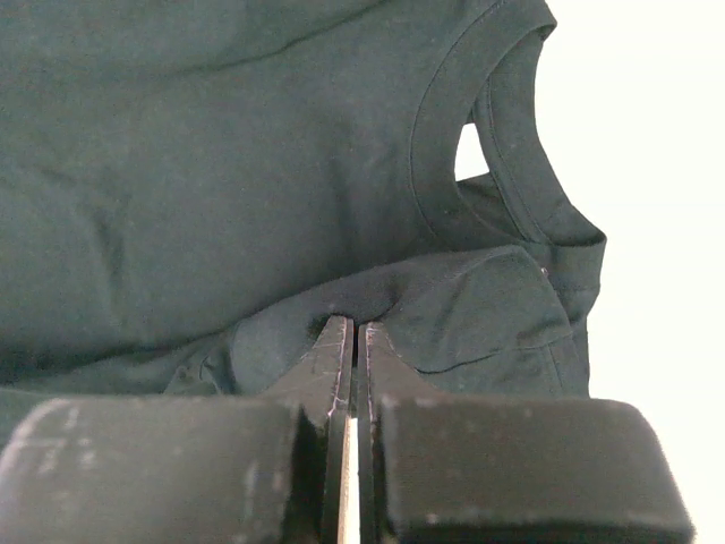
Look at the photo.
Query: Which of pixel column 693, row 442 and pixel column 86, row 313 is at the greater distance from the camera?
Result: pixel column 86, row 313
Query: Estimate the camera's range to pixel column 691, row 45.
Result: 233 mm
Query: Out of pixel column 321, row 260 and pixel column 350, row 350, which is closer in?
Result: pixel column 350, row 350
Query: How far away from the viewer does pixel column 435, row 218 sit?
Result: 263 mm
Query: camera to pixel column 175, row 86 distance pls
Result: 274 mm
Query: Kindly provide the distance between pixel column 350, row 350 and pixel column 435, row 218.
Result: 169 mm
